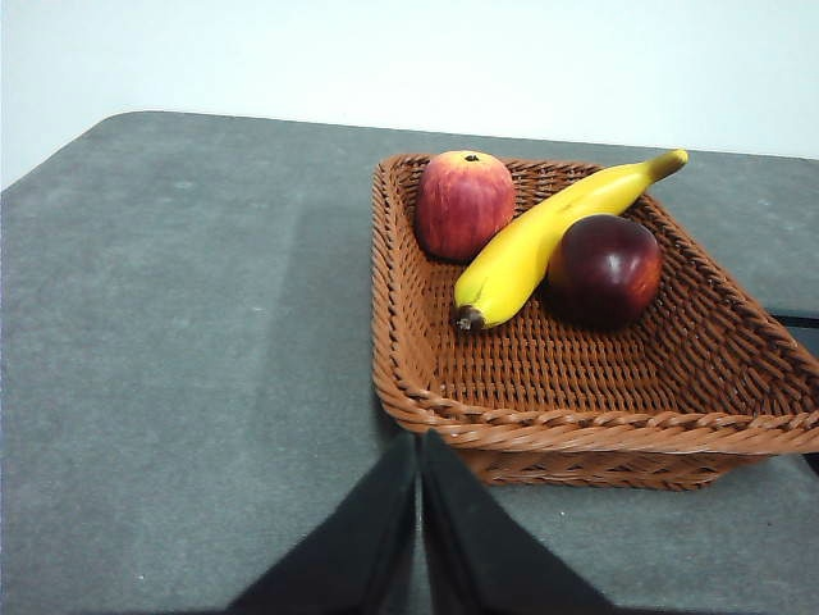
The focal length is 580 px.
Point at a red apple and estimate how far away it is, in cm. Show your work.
Position in the image: (463, 204)
Edge pixels: (415, 207), (513, 207)
Size in pixels = 513 - 415 = 98 px
Actual size ≈ 6.8 cm
Depth = focal length · actual size / size in pixels = 580 · 6.8 / 98 = 40.2 cm
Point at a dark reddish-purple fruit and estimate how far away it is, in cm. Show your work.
Position in the image: (604, 268)
Edge pixels: (590, 328), (618, 216)
Size in pixels = √((618 - 590)² + (328 - 216)²) = 115 px
Actual size ≈ 6.8 cm
Depth = focal length · actual size / size in pixels = 580 · 6.8 / 115 = 34.3 cm
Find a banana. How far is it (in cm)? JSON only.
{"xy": [544, 233], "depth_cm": 37.0}
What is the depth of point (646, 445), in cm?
21.6
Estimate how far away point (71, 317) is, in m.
0.342
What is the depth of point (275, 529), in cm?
23.6
